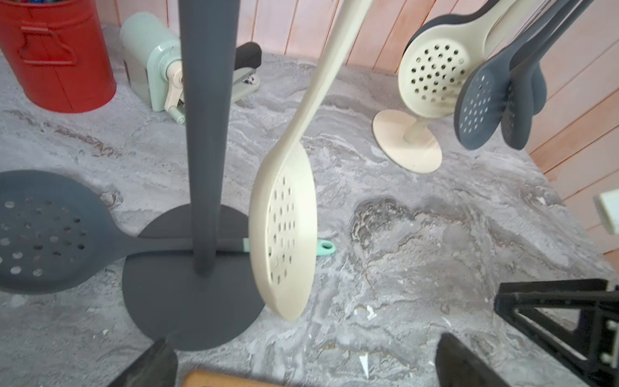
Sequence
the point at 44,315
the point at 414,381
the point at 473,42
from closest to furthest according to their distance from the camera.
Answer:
the point at 44,315 → the point at 414,381 → the point at 473,42

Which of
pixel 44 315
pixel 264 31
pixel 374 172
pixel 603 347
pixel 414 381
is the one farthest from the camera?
pixel 264 31

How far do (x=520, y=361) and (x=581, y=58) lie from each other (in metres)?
0.59

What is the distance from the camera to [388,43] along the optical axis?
585 millimetres

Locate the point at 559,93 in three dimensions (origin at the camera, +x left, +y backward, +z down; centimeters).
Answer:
(-54.9, -61.4, -20.7)

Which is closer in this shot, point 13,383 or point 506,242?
point 13,383

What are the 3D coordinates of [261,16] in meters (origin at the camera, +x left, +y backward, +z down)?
(0.083, -0.479, -0.287)

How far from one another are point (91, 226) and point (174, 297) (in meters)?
0.10

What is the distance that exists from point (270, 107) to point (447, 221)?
0.31m

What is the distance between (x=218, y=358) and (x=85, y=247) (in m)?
0.15

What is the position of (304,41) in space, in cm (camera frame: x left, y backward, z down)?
(1.0, -53.6, -27.5)

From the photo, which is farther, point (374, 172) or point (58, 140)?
point (374, 172)

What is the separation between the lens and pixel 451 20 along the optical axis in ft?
1.14

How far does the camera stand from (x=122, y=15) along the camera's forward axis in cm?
41.7

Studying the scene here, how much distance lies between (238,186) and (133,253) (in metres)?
0.12

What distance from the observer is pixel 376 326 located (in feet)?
0.99

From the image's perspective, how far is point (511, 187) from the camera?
1.726 feet

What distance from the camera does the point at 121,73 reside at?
0.36m

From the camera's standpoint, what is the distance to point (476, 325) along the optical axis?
0.34m

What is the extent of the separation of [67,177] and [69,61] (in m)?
0.11

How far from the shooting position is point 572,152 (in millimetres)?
600

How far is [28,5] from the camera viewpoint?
0.742 feet

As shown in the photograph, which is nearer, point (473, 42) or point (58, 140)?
point (58, 140)
